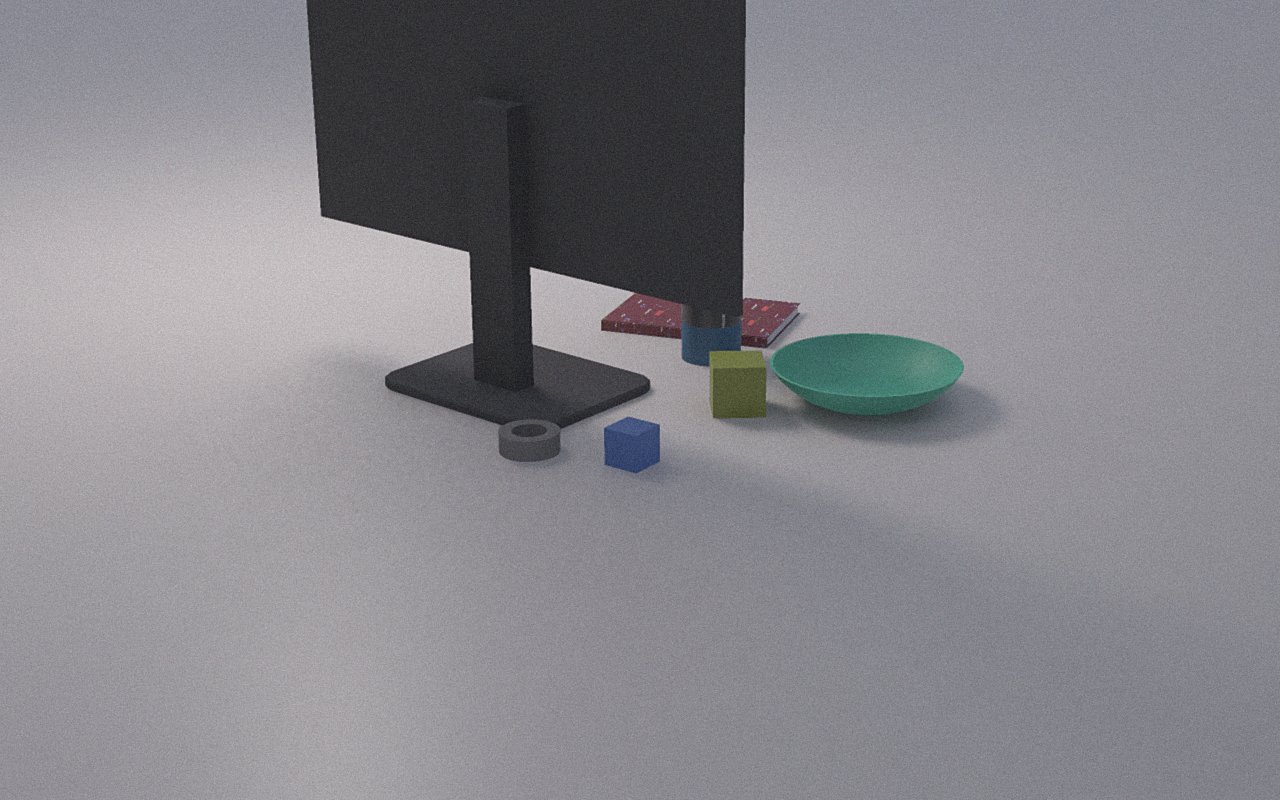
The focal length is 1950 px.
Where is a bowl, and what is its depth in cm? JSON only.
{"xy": [866, 372], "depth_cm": 188.4}
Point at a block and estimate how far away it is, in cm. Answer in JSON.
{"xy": [632, 444], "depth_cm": 166.1}
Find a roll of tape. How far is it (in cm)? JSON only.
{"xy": [529, 440], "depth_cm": 169.1}
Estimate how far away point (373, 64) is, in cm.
187.7
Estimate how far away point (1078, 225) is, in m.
2.409
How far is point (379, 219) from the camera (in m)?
1.933
